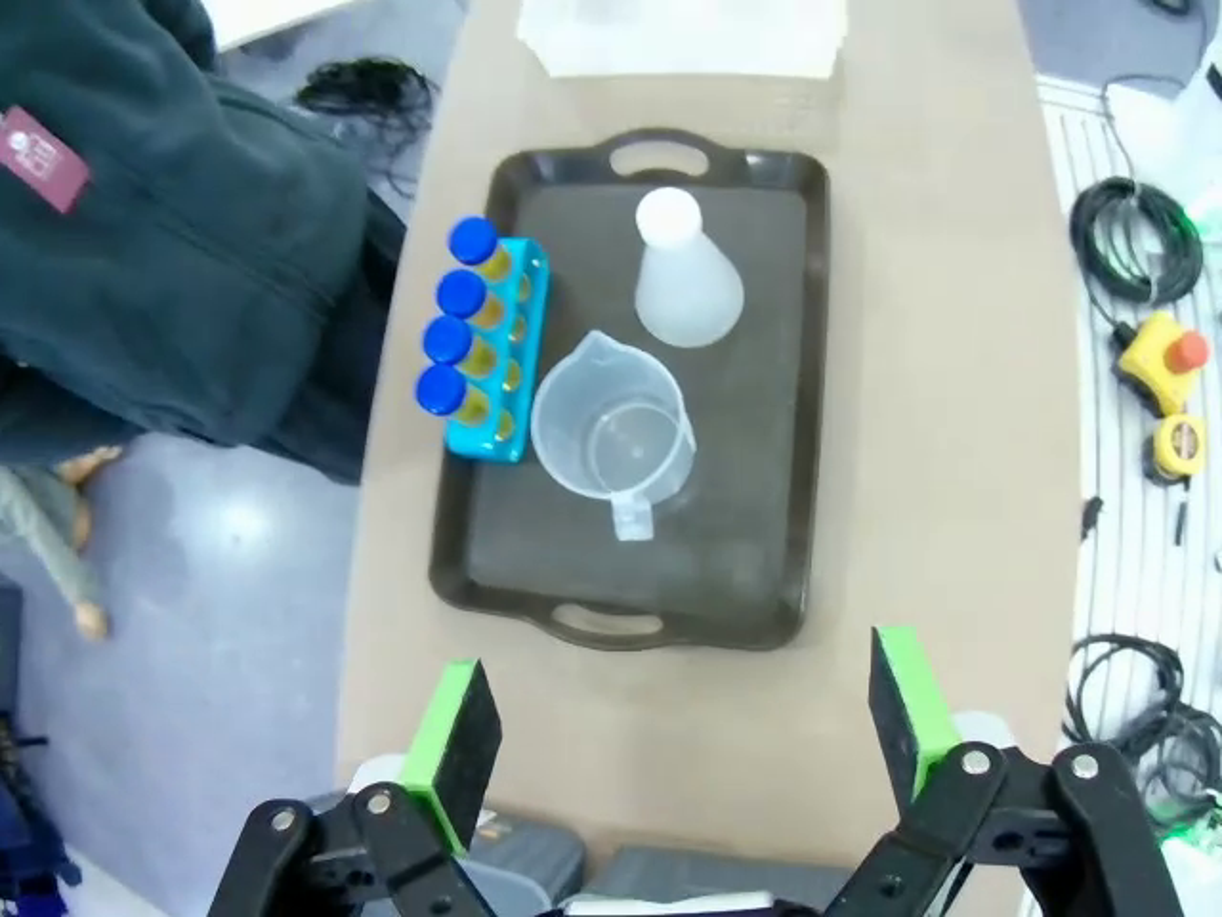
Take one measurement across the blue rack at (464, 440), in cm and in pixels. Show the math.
True size ≈ 17.4 cm
Edges: (482, 460), (514, 238)
Size in the image = √((514 − 482)² + (460 − 238)²) = 224 px
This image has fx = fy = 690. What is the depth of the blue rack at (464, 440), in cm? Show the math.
Depth = focal length × true size ÷ size in the image = 690 × 17.4 ÷ 224 = 53.6 cm
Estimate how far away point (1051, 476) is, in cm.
46.8
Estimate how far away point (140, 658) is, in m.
1.695
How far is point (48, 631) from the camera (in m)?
1.819
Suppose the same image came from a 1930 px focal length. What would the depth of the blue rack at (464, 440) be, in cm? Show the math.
Depth = focal length × true size ÷ size in the image = 1930 × 17.4 ÷ 224 = 149.9 cm
